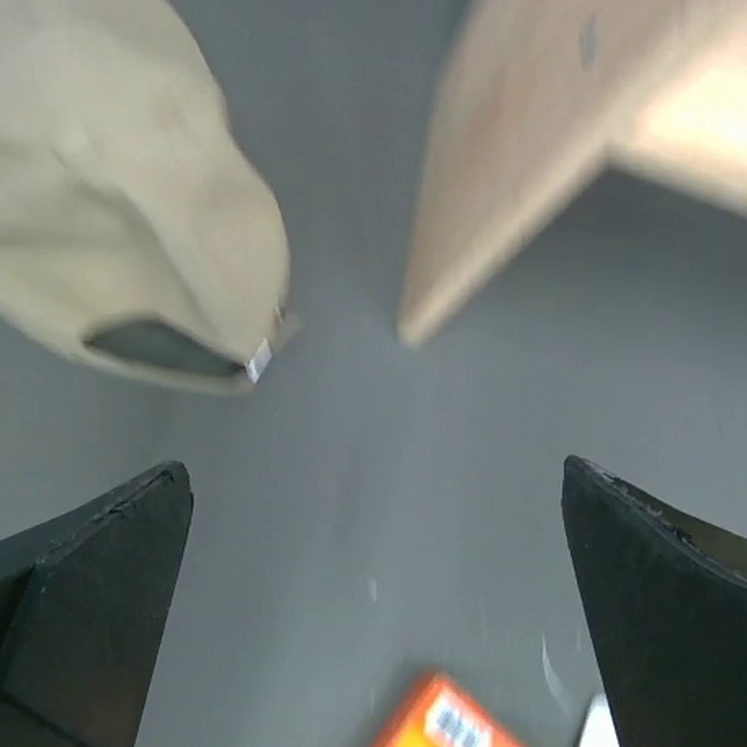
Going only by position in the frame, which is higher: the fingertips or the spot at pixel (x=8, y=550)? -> the fingertips
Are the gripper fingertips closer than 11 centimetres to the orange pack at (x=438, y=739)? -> no
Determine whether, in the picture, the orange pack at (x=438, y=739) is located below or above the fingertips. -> below
